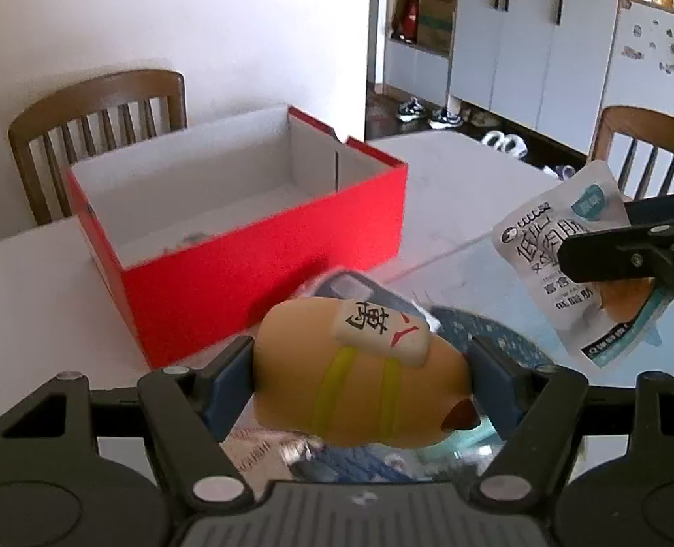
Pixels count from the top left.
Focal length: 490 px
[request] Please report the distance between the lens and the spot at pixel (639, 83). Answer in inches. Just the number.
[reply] 68.0
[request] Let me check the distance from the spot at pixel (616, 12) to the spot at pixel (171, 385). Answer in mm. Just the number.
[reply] 2317
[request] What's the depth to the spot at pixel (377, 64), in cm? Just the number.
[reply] 315.7
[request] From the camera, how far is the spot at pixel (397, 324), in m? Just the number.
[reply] 0.140
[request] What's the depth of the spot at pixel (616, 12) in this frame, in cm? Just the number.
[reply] 166.5
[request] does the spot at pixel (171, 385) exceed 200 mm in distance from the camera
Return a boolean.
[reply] false
